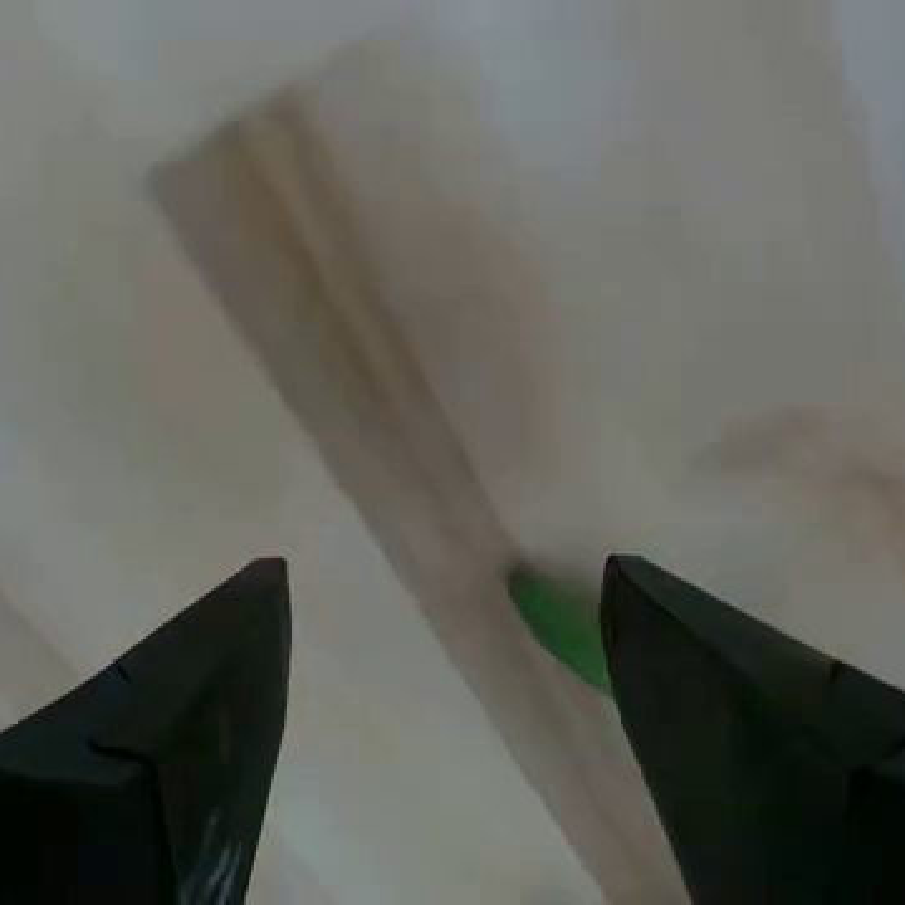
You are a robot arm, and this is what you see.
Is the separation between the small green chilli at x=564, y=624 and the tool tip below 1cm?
no

